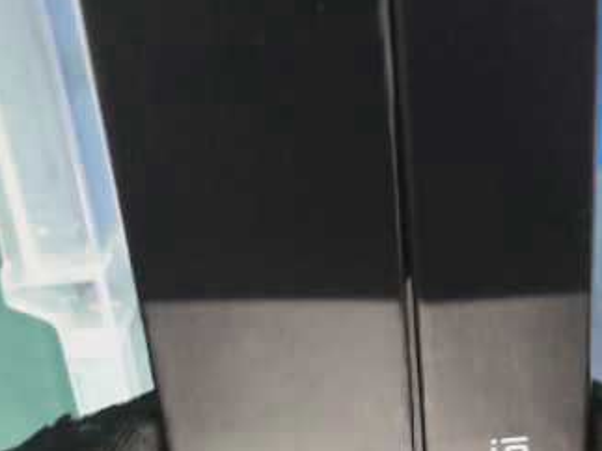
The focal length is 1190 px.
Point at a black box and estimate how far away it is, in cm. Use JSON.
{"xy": [241, 38], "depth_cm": 12.4}
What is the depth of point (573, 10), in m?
0.122
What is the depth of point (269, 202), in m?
0.133
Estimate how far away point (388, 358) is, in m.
0.143
